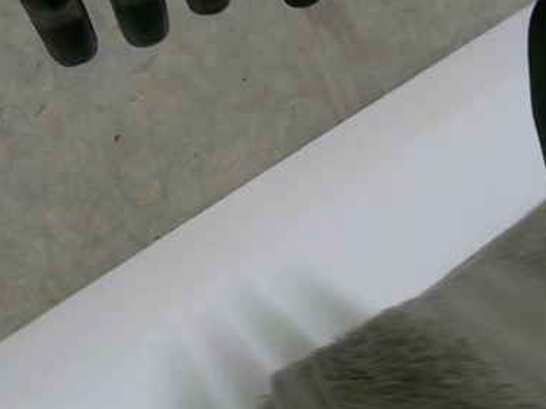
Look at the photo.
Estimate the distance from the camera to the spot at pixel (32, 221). That's 520 mm.
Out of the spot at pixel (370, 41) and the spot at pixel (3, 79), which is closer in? The spot at pixel (3, 79) is nearer.
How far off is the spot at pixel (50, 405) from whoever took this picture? The depth is 367 mm.
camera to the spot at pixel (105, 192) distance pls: About 536 mm.
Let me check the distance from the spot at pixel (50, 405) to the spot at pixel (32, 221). Somewhere around 201 mm.
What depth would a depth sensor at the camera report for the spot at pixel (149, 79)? Estimated at 533 mm.
